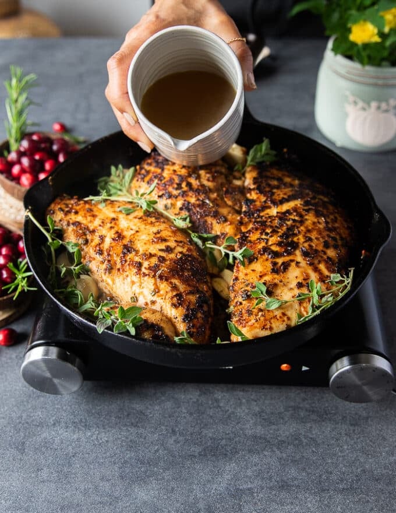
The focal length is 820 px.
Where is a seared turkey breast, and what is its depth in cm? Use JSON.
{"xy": [285, 245], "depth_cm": 59.3}
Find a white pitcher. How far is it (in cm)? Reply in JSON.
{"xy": [188, 59], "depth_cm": 60.6}
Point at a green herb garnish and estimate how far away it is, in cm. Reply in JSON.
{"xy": [312, 295], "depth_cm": 56.1}
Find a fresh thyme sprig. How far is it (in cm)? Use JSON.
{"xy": [181, 222], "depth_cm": 61.6}
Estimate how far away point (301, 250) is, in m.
0.591
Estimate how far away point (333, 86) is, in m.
0.786
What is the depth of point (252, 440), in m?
0.610
